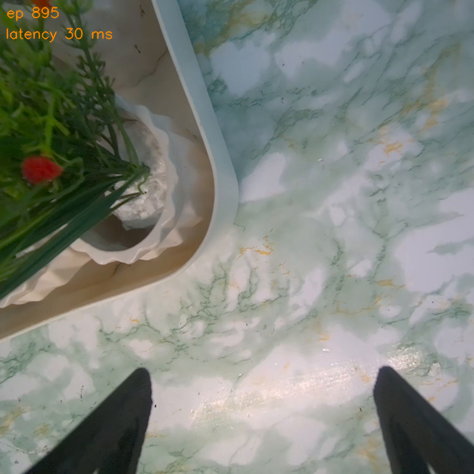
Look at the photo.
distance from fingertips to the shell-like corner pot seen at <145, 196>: 11 cm
